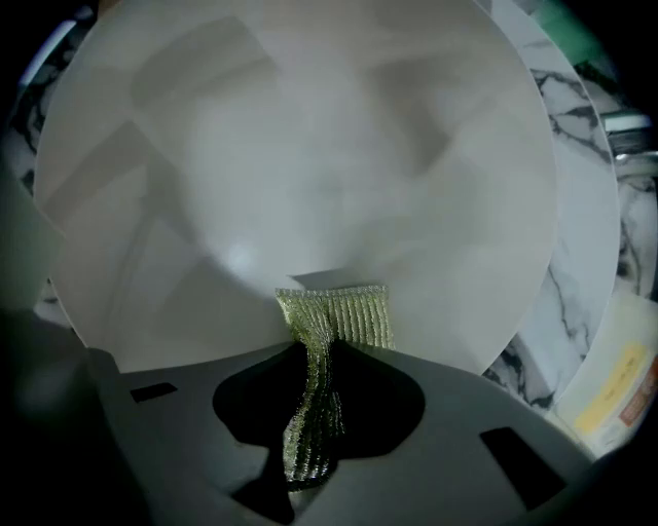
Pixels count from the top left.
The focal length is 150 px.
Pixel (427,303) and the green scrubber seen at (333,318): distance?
6.8 cm
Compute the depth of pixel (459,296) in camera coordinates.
8.5 cm
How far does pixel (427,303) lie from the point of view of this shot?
9.8 cm
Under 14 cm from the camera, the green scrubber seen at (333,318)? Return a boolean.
true
